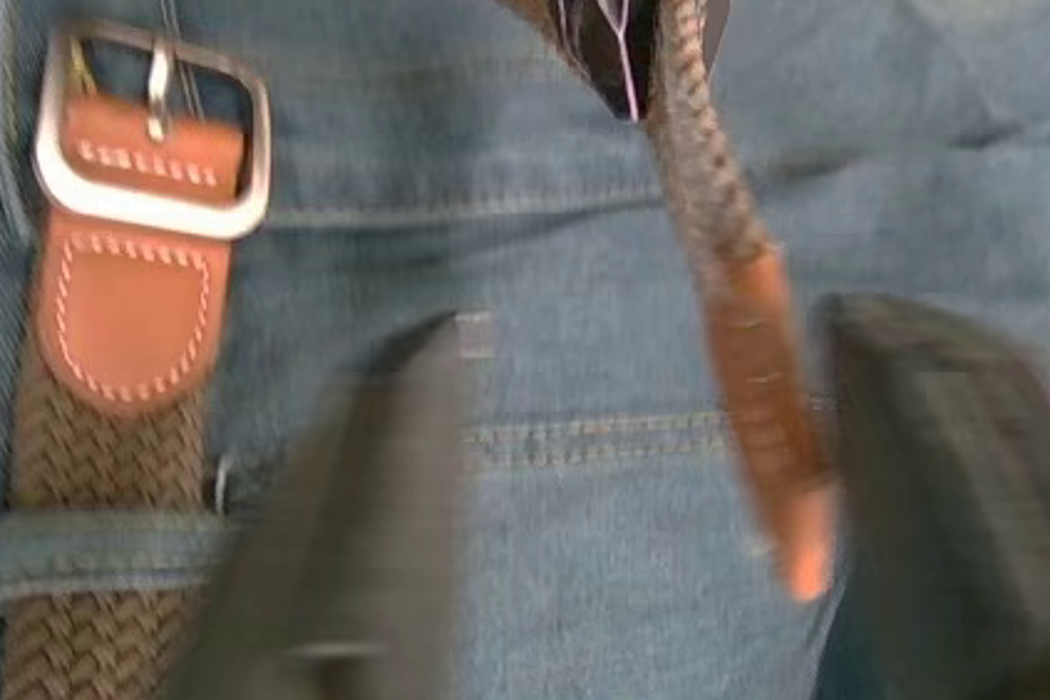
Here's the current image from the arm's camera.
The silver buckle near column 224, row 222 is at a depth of 18 cm.
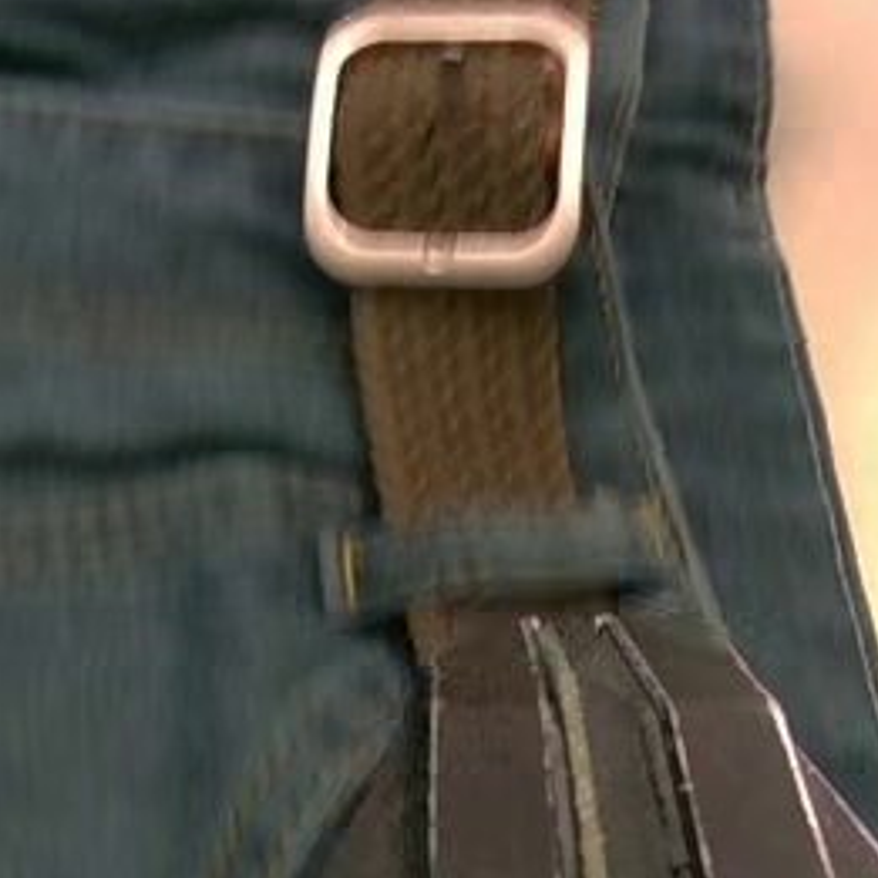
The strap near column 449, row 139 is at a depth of 18 cm.
